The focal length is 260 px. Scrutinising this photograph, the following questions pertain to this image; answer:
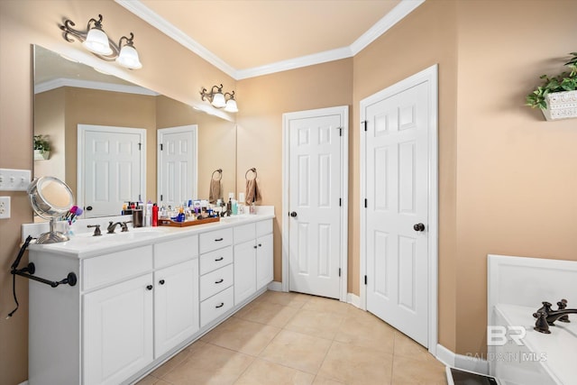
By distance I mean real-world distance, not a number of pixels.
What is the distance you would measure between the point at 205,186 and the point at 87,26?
166 cm

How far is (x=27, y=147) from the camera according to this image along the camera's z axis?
62.3 inches

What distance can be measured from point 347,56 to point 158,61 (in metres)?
1.93

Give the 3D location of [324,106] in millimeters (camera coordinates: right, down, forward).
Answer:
(407, -980, 2979)

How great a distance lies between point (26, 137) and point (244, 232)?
1.74m

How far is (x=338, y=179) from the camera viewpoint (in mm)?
2900

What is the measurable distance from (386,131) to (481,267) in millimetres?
1317

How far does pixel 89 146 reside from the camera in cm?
192

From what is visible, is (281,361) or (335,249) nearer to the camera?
(281,361)

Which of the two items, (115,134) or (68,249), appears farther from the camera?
(115,134)

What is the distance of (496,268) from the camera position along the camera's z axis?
1691 mm

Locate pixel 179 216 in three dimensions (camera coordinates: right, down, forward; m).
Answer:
(-0.96, 0.22, 2.30)

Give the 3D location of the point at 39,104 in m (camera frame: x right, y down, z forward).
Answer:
(-1.55, -0.55, 1.62)

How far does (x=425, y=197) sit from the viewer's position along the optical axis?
203cm

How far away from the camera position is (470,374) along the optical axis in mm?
1702

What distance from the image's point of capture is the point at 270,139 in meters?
3.23

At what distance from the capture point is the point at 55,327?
143 centimetres

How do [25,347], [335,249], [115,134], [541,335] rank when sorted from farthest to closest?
[335,249], [115,134], [25,347], [541,335]

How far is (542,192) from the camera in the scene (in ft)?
5.34

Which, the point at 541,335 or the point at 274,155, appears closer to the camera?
the point at 541,335

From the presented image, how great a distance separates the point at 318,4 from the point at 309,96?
99cm

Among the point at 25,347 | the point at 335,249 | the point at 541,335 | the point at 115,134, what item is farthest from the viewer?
the point at 335,249

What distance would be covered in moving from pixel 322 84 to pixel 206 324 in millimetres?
2698
